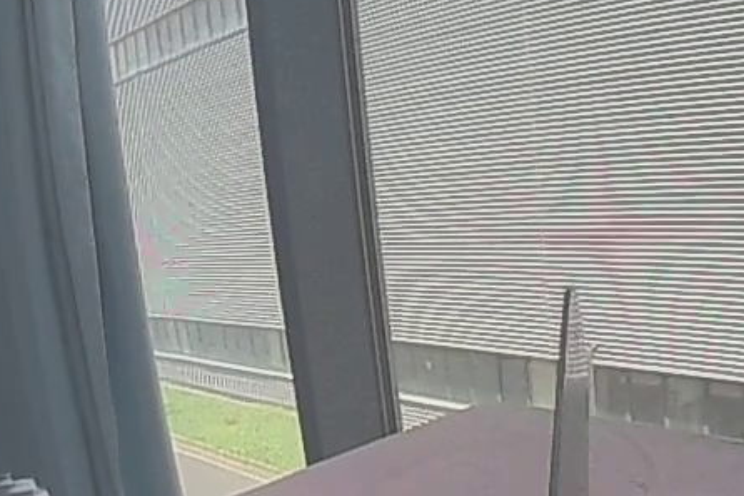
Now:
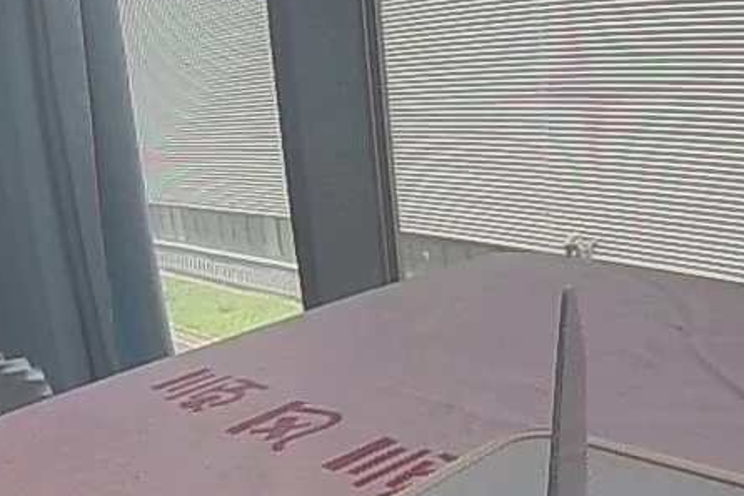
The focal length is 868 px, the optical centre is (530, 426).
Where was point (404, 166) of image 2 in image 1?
[396, 278]
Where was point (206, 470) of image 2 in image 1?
out of view
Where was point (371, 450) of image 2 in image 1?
out of view
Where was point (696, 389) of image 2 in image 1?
out of view
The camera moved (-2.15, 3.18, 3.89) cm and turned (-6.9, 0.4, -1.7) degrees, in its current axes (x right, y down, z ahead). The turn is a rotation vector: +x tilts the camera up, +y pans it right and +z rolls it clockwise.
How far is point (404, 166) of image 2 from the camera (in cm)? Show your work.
Match in image 1: (396, 278)
Lens distortion: too large to triangulate
Depth ≈ 143.2 cm
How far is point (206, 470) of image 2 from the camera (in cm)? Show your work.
Match in image 1: out of view, so can't triangulate
Depth ≈ 36.8 cm
